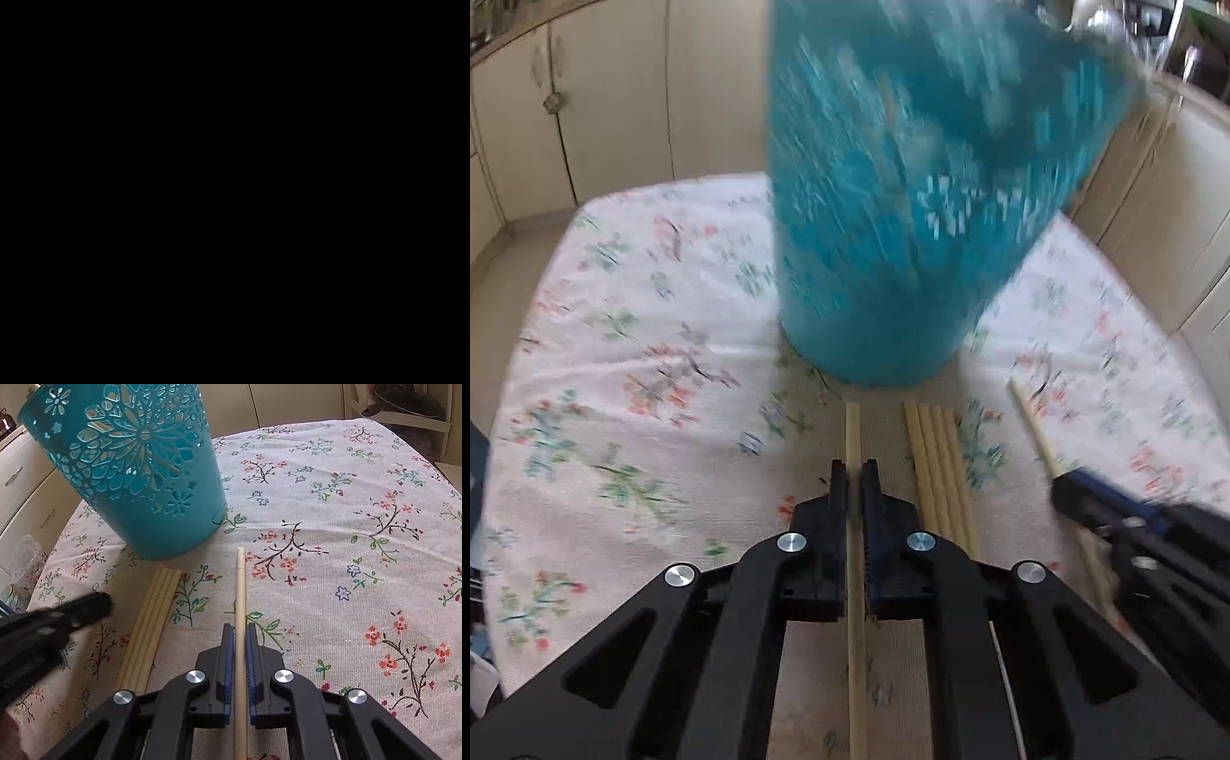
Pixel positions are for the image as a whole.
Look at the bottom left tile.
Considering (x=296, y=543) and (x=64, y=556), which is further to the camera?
(x=64, y=556)

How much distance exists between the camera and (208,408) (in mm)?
814

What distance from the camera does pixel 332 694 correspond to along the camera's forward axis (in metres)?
0.07

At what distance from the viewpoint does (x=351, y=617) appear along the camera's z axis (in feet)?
0.38

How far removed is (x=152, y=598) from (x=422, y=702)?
18.3 centimetres

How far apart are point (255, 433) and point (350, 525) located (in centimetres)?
21.7

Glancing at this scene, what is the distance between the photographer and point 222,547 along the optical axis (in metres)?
0.17

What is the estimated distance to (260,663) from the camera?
8.9 cm

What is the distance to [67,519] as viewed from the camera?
3.653ft

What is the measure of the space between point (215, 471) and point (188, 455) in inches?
1.47

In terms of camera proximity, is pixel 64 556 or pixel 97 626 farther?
pixel 64 556

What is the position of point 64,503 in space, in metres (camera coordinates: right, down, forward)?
(-0.981, -0.405, 1.076)

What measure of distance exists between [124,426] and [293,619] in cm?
14.0

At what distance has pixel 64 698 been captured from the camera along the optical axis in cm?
12.9

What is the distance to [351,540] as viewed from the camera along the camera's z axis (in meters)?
0.15

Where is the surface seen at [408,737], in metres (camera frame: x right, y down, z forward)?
(0.051, 0.048, 0.040)

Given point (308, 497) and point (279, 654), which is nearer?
point (279, 654)
